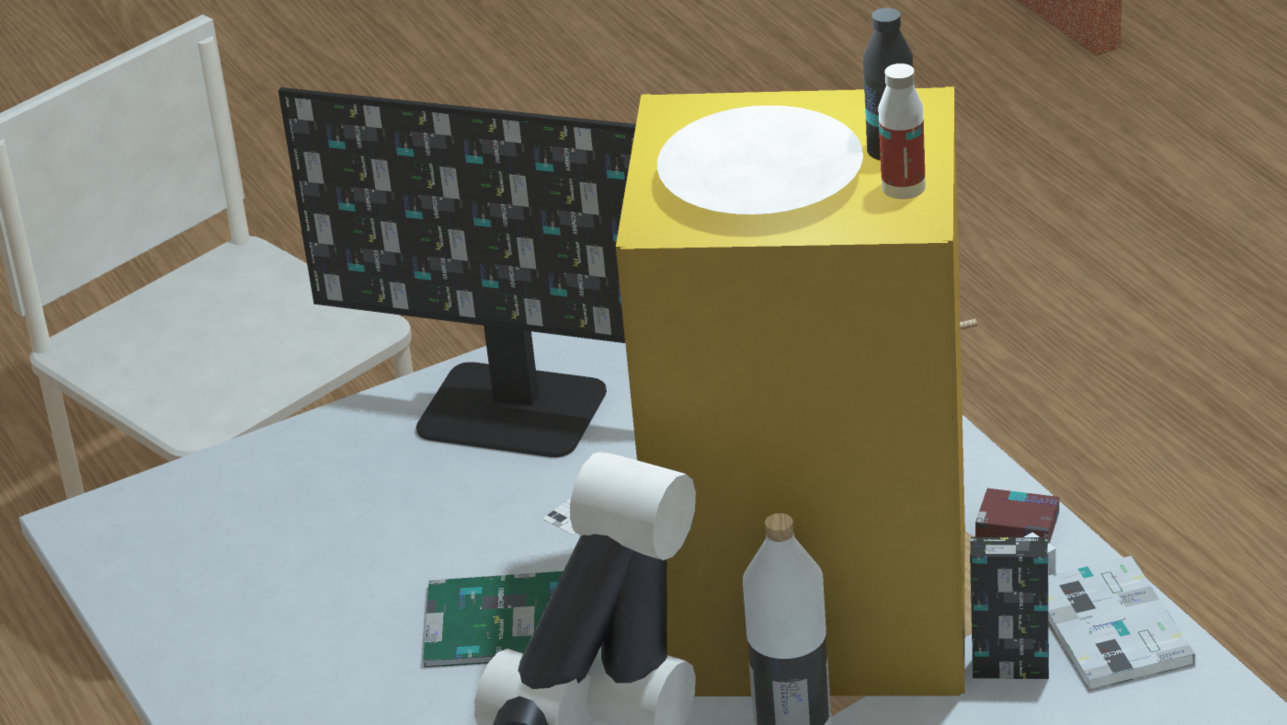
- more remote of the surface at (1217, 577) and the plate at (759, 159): The surface at (1217, 577).
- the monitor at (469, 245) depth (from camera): 3.98 m.
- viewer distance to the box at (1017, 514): 3.82 m.
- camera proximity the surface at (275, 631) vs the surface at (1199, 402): The surface at (275, 631).
